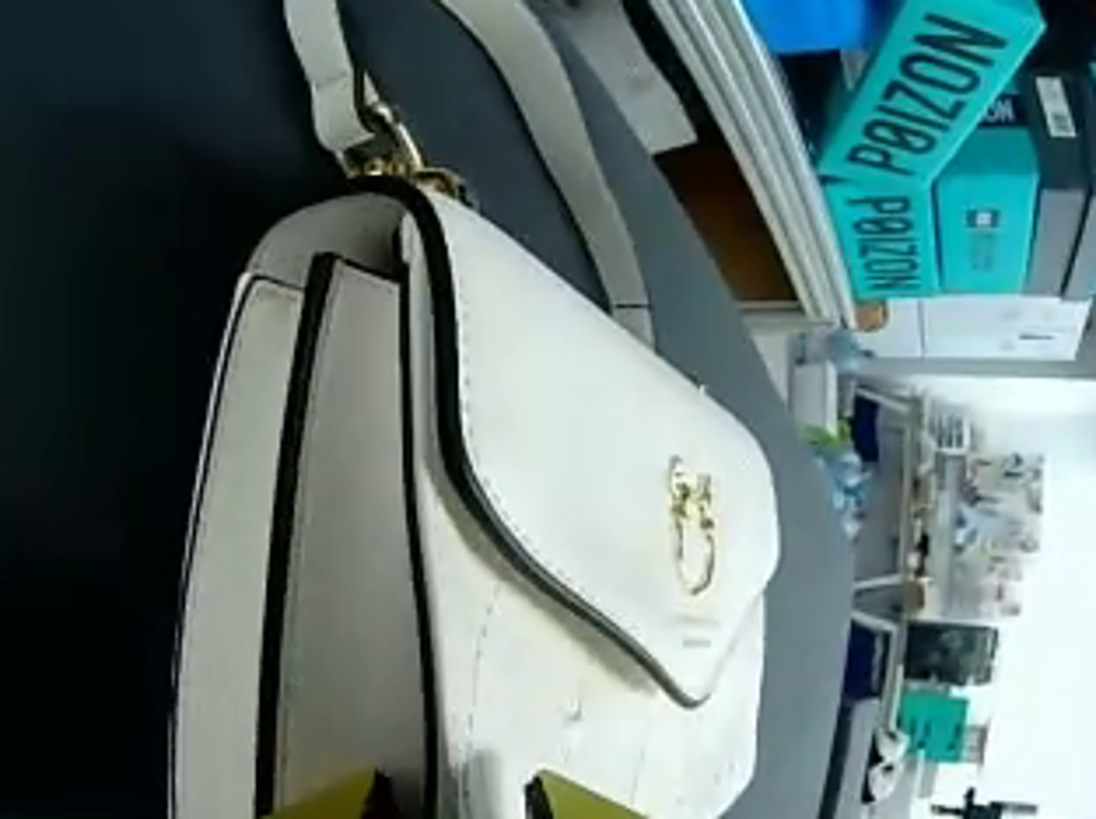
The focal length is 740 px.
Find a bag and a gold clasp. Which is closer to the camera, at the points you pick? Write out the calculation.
Bag: at (484, 540), depth ≈ 11.1 cm
Gold clasp: at (688, 488), depth ≈ 16.6 cm
Compare the depths: 11.1 < 16.6
Closer: bag
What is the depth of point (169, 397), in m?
0.125
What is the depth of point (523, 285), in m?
0.121
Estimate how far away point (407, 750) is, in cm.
10.5
